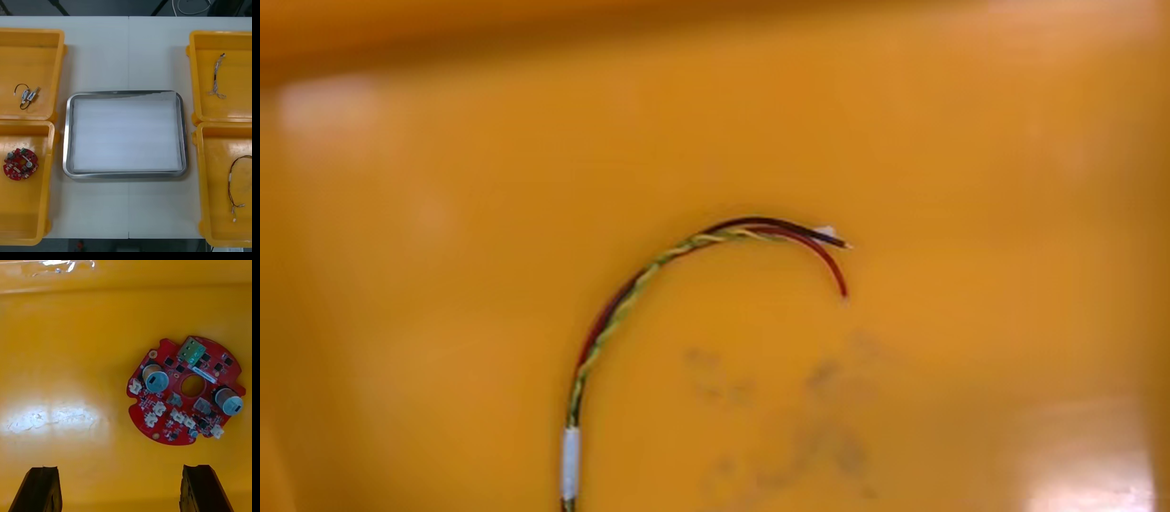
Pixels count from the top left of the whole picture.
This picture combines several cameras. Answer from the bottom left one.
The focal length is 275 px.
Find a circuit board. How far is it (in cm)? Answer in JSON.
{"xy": [185, 391], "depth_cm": 21.2}
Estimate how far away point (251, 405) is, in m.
0.226
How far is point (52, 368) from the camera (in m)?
0.206
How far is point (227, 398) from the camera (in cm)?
19.7
